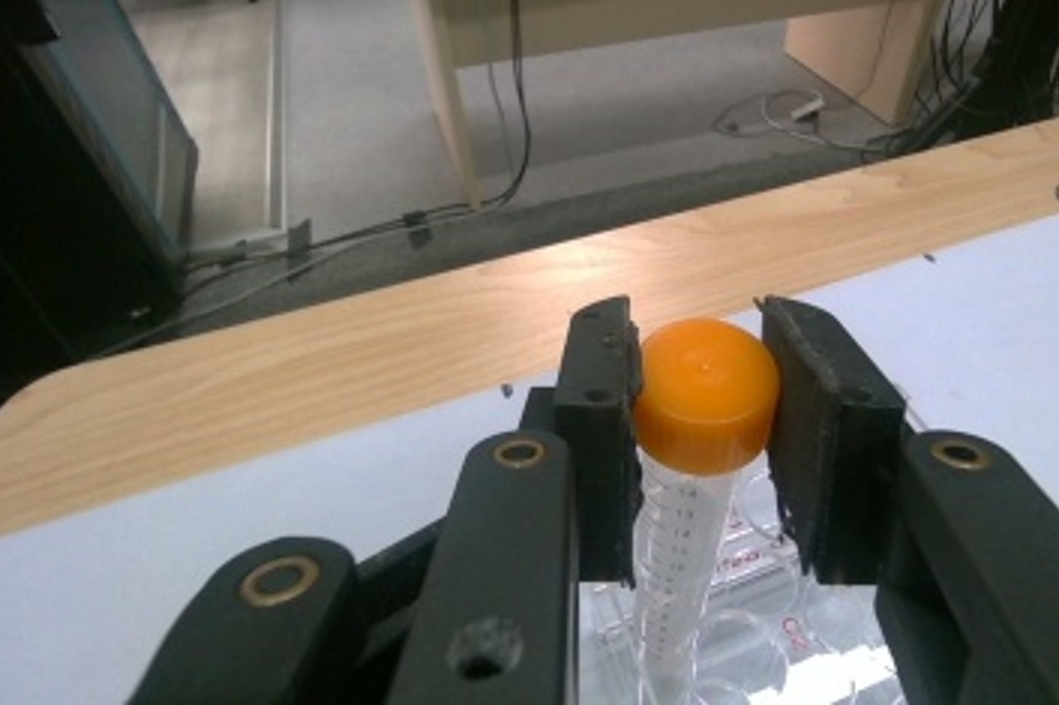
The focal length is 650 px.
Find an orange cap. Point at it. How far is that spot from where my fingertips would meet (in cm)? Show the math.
Where the fingertips would meet: at (687, 356), depth ~ 11.2 cm
Orange cap: at (712, 379), depth ~ 8.2 cm
Forward = object depth - fingertip depth = 8.2 - 11.2 = -3.0 cm
Right of the fingertips ~ 0.1 cm
Down from the fingertips ~ 0.2 cm
Straight-line distance = sqrt(forward**2 + right**2 + down**2) = sqrt((-3.0)**2 + 0.1**2 + 0.2**2) = 3.0 cm
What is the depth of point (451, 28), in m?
1.24
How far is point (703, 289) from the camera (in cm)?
31.6
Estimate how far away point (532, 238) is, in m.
1.44
